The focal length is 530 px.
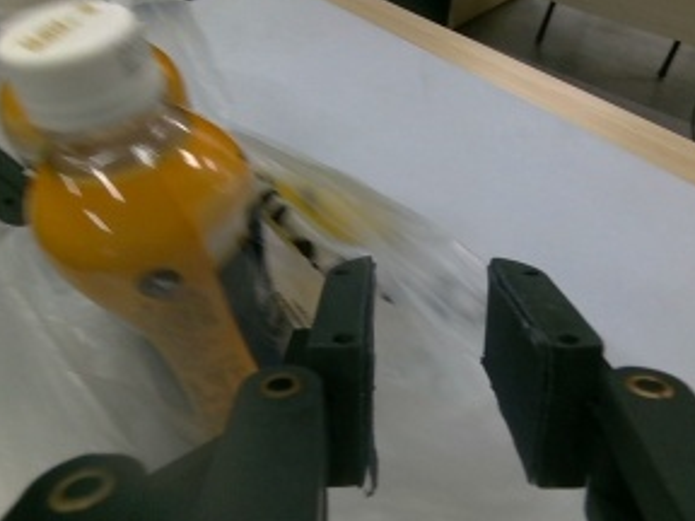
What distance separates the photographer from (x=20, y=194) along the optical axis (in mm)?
255

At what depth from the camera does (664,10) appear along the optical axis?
1216mm

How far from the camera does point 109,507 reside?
2.15 inches

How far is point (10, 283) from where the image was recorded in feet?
0.97

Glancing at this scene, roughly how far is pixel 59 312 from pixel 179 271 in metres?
0.18

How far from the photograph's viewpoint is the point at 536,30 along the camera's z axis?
5.993ft

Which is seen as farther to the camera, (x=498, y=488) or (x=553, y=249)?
(x=553, y=249)

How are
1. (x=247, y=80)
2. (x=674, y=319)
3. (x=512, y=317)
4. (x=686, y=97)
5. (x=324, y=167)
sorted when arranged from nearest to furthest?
(x=512, y=317) < (x=674, y=319) < (x=324, y=167) < (x=247, y=80) < (x=686, y=97)

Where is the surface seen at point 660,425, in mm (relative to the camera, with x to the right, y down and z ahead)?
(36, 19, 58)

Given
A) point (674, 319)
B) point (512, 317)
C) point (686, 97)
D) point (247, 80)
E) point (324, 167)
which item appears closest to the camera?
point (512, 317)

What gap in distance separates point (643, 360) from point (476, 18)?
77.83 inches

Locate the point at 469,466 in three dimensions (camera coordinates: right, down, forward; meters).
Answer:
(0.049, 0.083, 0.206)

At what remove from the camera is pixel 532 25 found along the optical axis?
1.85 m

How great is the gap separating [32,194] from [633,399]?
0.14m

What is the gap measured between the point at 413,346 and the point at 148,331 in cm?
12.8

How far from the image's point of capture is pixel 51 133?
12.1 centimetres

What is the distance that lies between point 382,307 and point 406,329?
0.056 ft

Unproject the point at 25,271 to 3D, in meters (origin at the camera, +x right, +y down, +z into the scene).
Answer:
(-0.176, 0.006, 0.299)

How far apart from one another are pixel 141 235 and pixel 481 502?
15.7 centimetres

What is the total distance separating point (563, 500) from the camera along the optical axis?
0.20 meters

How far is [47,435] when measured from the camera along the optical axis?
0.759 feet

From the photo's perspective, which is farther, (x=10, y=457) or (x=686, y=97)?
(x=686, y=97)

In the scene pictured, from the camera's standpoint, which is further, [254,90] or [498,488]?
[254,90]
